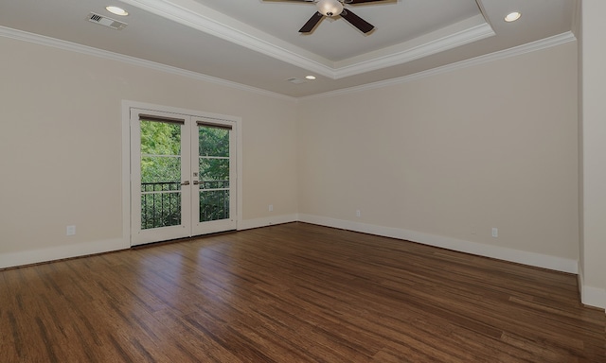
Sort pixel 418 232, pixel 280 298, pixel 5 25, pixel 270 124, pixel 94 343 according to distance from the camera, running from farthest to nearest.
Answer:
pixel 270 124
pixel 418 232
pixel 5 25
pixel 280 298
pixel 94 343

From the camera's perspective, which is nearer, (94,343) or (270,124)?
(94,343)

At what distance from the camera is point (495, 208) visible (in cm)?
409

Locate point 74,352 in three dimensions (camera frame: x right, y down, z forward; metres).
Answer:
(-1.51, 1.13, 1.95)

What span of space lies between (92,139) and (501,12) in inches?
204

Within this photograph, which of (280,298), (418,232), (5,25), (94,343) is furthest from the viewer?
(418,232)

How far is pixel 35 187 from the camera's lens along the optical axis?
12.1 feet

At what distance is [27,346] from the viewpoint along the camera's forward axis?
2.01 m

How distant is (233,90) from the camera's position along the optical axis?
570cm

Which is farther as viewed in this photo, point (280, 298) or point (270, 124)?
point (270, 124)

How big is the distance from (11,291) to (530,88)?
6245mm

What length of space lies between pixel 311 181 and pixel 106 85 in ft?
13.3

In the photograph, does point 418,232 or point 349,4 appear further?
point 418,232

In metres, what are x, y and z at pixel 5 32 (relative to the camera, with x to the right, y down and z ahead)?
(-3.49, -1.75, 3.47)

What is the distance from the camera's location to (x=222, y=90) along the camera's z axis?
5.52 metres

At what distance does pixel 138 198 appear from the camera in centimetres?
452

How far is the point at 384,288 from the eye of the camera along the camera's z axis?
3.03m

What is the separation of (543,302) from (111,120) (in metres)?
5.57

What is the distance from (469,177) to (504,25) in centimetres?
198

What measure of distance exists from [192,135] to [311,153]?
257 centimetres

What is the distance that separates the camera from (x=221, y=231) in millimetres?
5566

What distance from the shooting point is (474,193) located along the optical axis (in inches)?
168

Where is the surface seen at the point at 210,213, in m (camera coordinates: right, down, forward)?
(-1.69, 0.58, 5.43)
